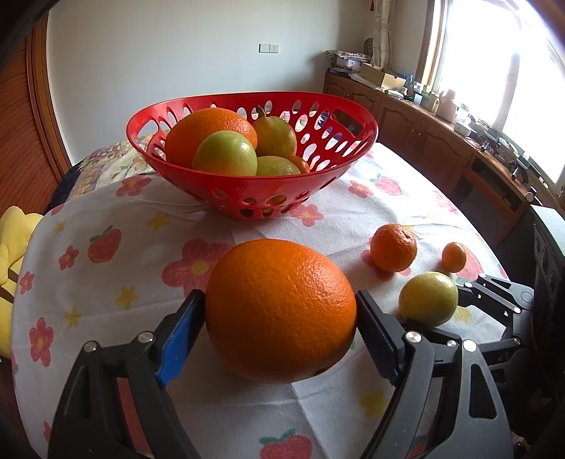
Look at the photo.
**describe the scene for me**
A black two-finger gripper is around a large round orange fruit above a table with a floral cloth. Other fruit sits on the table and in a container behind it. Further back there's a cluttered wooden counter by a bright window.

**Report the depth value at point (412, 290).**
roughly 14.2 centimeters

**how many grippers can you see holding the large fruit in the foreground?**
There is one, with two fingers around it.

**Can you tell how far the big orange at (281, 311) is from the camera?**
roughly 8.0 centimeters

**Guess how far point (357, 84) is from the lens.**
roughly 138.0 centimeters

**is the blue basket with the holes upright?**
it's red, but yes, upright

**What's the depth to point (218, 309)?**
roughly 8.7 centimeters

